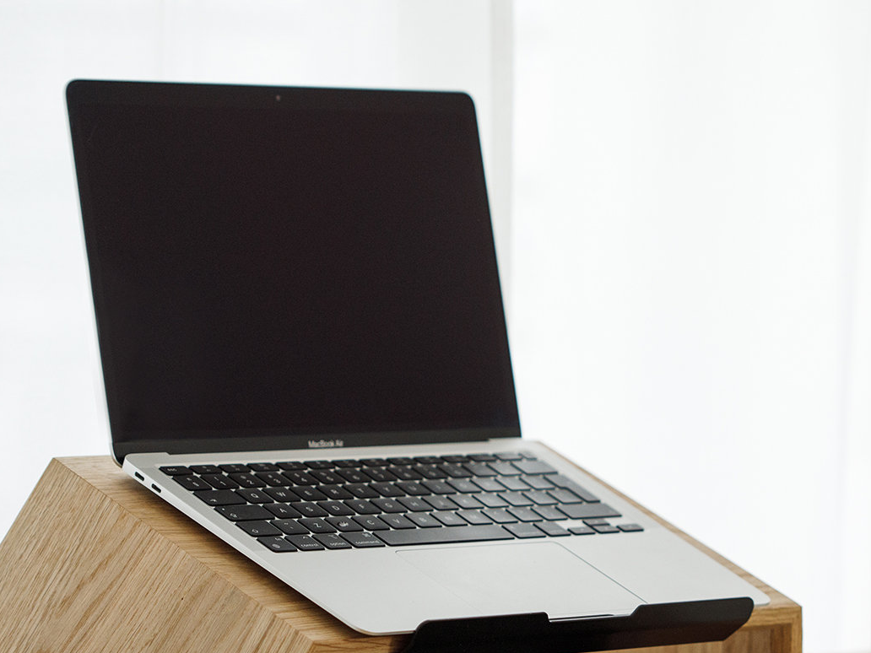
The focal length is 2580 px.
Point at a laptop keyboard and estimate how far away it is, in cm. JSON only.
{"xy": [398, 500], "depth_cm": 137.7}
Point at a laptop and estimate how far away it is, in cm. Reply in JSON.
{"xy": [346, 364], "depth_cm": 144.3}
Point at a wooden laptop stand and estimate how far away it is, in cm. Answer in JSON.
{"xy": [221, 647], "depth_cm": 124.8}
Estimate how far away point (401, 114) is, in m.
1.497
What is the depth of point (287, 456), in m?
1.400
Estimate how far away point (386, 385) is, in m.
1.457
